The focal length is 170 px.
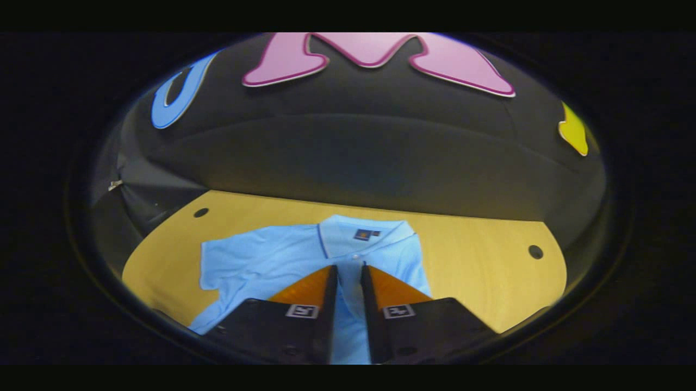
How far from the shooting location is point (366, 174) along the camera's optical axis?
0.279 m

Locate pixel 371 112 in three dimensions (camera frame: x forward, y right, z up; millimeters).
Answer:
(176, 29, 142)

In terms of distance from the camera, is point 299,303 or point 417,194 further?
point 417,194

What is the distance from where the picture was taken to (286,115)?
18.8cm

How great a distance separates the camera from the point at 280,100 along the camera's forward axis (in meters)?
0.163

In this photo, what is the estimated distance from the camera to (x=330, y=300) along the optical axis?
0.083 metres

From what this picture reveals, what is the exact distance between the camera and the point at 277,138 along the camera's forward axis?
0.746 feet

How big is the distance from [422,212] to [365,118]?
27.3 centimetres

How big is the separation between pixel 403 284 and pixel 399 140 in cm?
20.5

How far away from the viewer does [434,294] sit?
0.197m

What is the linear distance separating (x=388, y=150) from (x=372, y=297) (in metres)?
0.218

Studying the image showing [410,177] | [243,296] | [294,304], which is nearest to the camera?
[294,304]

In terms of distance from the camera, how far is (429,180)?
10.28 inches

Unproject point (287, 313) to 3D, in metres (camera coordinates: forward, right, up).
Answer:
(0.060, -0.030, -0.059)

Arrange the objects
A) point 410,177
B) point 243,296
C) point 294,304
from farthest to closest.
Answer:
point 410,177
point 243,296
point 294,304

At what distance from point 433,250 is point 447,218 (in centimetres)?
12.3

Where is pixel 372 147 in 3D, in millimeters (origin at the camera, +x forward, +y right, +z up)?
(228, 35, 102)

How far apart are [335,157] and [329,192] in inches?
3.95

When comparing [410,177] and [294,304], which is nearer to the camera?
[294,304]

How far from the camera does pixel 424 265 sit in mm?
252

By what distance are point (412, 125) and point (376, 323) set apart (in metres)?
0.237

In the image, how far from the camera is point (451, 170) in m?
0.229

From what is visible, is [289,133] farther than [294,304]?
Yes
